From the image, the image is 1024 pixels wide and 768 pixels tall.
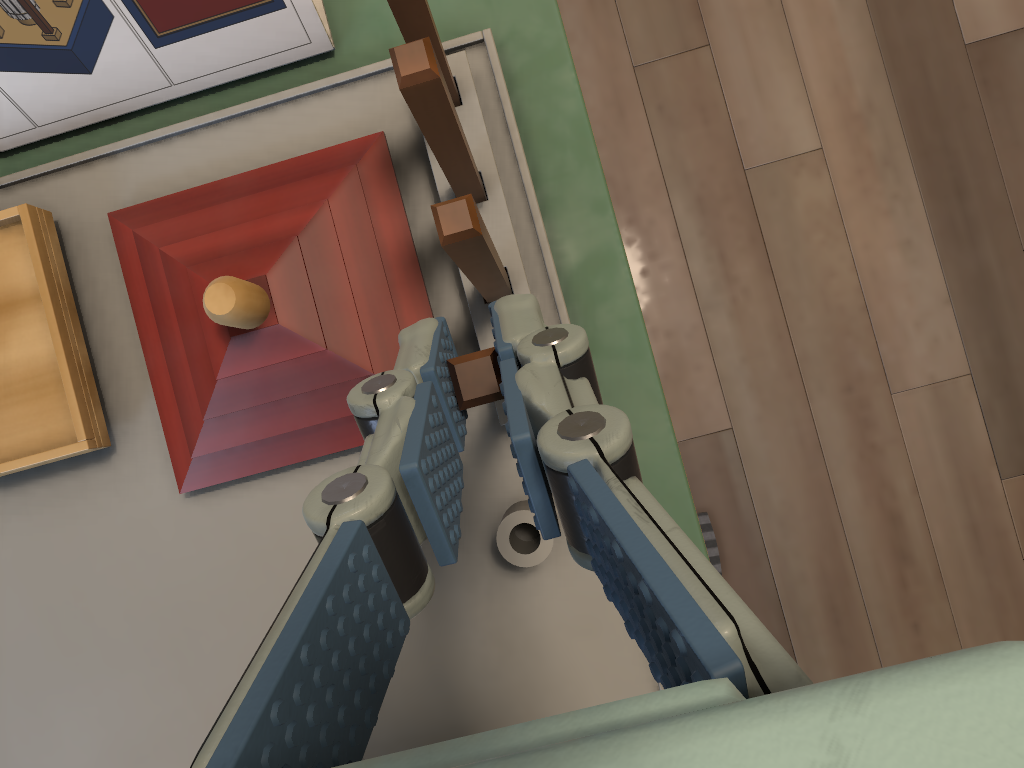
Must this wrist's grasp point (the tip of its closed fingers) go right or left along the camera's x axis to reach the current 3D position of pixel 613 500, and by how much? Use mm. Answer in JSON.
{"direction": "right", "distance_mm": 23}

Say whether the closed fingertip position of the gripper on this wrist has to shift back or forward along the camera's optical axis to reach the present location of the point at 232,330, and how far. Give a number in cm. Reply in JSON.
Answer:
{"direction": "forward", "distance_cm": 14.6}

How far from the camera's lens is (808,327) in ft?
3.90

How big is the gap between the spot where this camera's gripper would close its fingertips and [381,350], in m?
0.17

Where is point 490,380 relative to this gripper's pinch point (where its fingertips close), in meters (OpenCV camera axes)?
(0.003, 0.001, -0.009)

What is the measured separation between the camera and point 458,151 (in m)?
0.27

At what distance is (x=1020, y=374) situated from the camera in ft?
3.83

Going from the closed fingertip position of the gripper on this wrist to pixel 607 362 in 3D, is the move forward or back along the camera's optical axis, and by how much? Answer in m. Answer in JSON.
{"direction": "forward", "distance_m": 0.190}

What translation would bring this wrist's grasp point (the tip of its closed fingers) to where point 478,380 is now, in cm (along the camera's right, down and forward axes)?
(0.0, 0.1, -0.8)

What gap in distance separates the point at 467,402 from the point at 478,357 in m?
0.01

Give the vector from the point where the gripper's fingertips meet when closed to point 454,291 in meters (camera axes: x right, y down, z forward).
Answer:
(-0.023, -0.048, 0.187)

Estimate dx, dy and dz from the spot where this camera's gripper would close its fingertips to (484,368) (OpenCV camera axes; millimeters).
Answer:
(2, -2, -8)

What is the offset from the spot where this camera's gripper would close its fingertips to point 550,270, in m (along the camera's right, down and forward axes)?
(0.028, -0.058, 0.180)

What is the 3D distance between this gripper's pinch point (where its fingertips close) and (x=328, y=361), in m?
0.18

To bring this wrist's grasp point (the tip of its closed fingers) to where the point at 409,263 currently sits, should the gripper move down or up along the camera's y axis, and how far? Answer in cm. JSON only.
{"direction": "up", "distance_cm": 6.1}

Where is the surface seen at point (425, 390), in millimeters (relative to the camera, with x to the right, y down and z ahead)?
(-19, 1, 143)

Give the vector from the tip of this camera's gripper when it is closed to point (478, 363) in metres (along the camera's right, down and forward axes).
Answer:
(0.000, -0.003, -0.008)

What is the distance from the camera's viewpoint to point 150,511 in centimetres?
36.8
